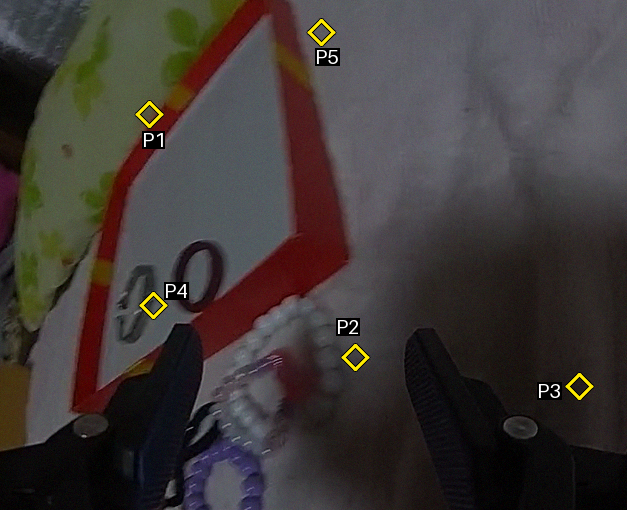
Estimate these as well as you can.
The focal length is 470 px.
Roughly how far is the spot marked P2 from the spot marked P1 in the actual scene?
0.382 m

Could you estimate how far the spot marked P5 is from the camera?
0.294 m

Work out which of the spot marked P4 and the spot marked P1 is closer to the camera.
The spot marked P4

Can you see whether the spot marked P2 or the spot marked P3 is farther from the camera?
The spot marked P2

